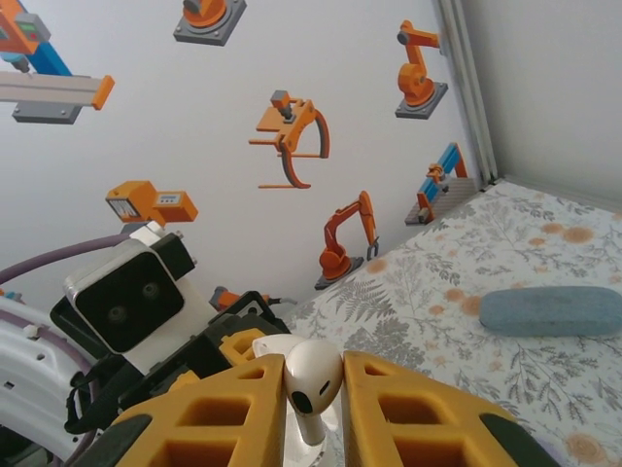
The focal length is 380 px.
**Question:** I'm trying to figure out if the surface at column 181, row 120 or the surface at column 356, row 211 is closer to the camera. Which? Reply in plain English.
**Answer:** Checking the surface at column 181, row 120 against the surface at column 356, row 211, the one with less depth is the surface at column 181, row 120.

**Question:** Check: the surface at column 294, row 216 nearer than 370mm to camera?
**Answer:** No

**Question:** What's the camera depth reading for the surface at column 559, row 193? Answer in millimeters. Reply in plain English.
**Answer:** The camera is separated from the surface at column 559, row 193 by 694mm.

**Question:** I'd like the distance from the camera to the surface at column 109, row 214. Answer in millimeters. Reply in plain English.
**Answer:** Judging by eye, the surface at column 109, row 214 is 647mm from the camera.

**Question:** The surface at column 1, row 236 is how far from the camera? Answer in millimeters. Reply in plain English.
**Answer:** The surface at column 1, row 236 lies at roughly 606mm from the camera.

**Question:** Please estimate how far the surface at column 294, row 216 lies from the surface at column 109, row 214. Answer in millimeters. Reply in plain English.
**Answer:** The surface at column 109, row 214 lies at a distance from the surface at column 294, row 216 of about 332mm.

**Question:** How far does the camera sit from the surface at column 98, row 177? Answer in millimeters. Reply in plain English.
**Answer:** From the viewpoint of this photo, the surface at column 98, row 177 is 623mm away.

